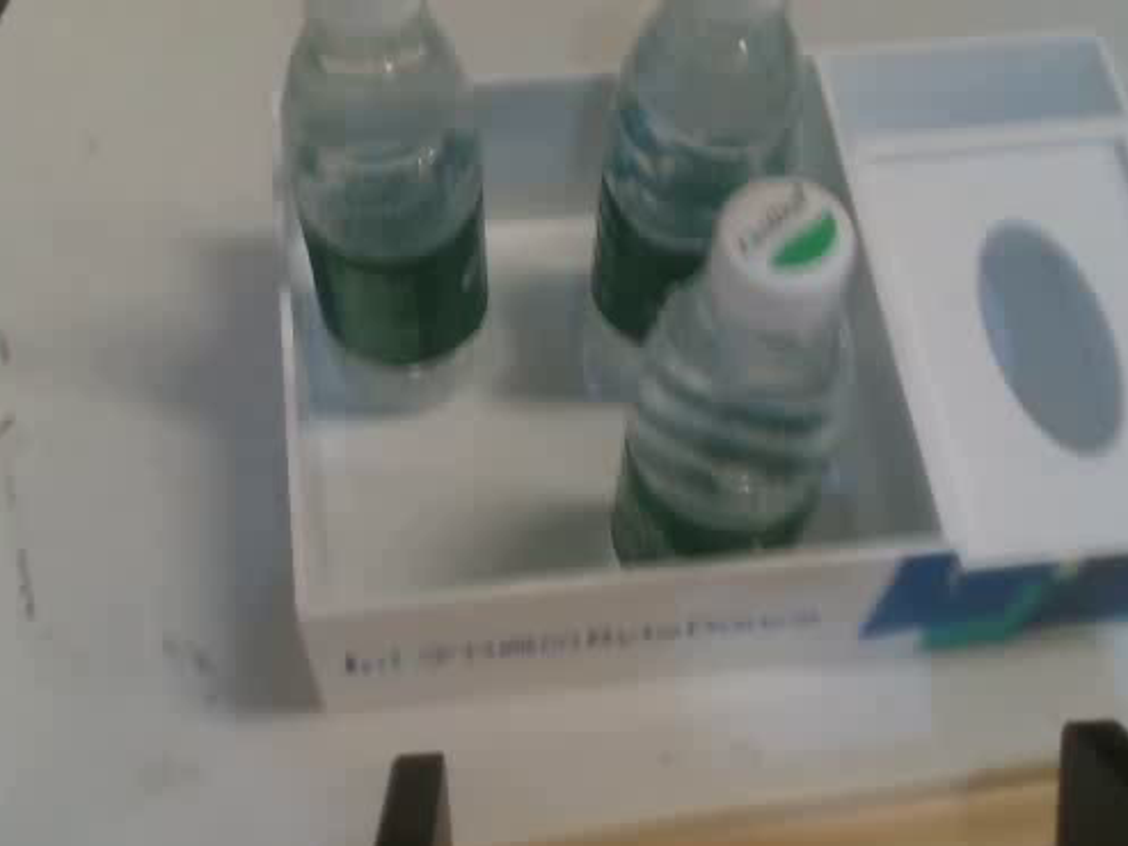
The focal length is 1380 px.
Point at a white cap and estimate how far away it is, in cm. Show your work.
Position in the image: (783, 252)
Endpoints: (764, 329), (803, 181)
Size in pixels = √((803 - 764)² + (329 - 181)²) = 153 px
Actual size ≈ 3.5 cm
Distance = focal length × actual size / size in pixels = 1380 × 3.5 / 153 = 31.6 cm
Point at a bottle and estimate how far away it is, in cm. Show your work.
Position in the image: (383, 154)
Endpoints: (298, 209), (480, 193)
Size in pixels = √((480 - 298)² + (209 - 193)²) = 183 px
Actual size ≈ 5.5 cm
Distance = focal length × actual size / size in pixels = 1380 × 5.5 / 183 = 41.5 cm
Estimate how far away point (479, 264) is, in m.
0.456
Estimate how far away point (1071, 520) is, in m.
0.410
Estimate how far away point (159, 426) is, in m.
0.503
